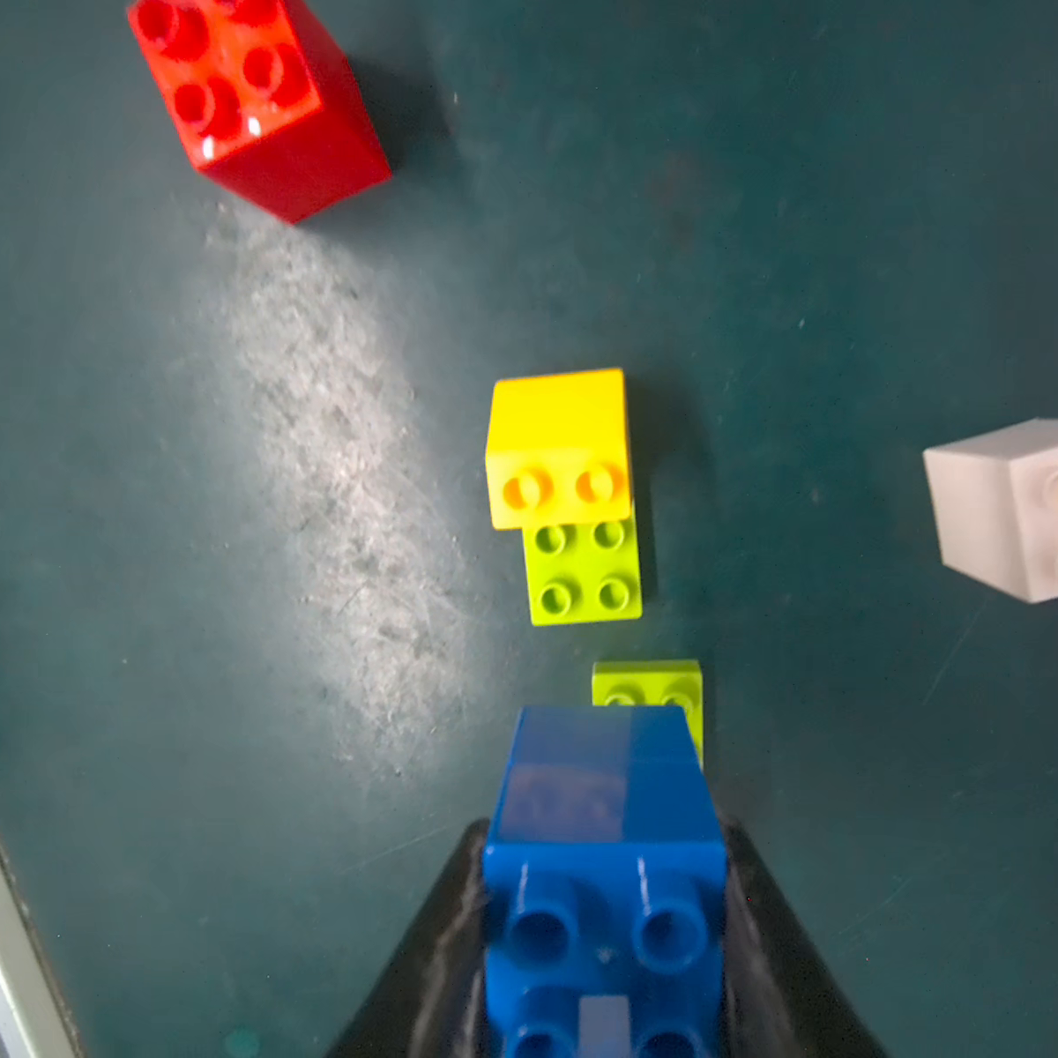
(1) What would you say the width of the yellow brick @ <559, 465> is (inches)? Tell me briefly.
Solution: In reality, the yellow brick @ <559, 465> is 1.3in wide.
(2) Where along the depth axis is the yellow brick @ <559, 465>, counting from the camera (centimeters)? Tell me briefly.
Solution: Measured from the camera, the yellow brick @ <559, 465> is 13.4cm away.
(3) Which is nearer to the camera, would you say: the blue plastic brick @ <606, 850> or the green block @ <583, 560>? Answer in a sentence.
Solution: The blue plastic brick @ <606, 850> and the green block @ <583, 560> differ in depth, and the closer of them is the blue plastic brick.
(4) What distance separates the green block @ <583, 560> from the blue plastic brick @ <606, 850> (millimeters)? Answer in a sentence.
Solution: In the real scene, the green block @ <583, 560> and the blue plastic brick @ <606, 850> are separated by 89mm, point to point.
